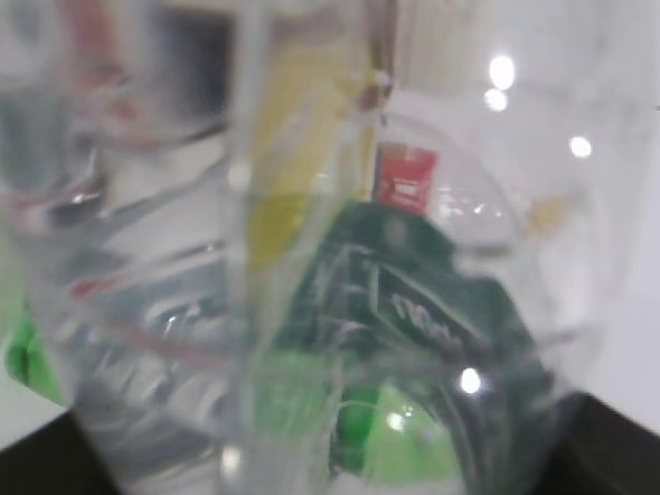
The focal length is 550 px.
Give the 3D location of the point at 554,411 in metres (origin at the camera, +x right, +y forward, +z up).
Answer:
(0.032, 0.079, -0.023)

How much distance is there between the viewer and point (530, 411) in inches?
3.11

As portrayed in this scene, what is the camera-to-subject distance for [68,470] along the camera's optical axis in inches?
2.62

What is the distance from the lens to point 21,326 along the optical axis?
0.217 meters

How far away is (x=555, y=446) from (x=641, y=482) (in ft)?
0.035

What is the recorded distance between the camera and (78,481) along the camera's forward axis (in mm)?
64

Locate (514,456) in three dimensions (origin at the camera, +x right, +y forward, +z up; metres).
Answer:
(0.026, 0.077, -0.029)

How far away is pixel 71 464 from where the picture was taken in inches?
2.68

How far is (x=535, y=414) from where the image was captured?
7.8 cm

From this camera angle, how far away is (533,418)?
0.253 feet

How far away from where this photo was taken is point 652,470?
0.063 m

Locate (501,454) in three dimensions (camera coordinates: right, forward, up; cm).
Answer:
(2.6, 8.4, -3.1)

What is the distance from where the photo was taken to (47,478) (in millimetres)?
65
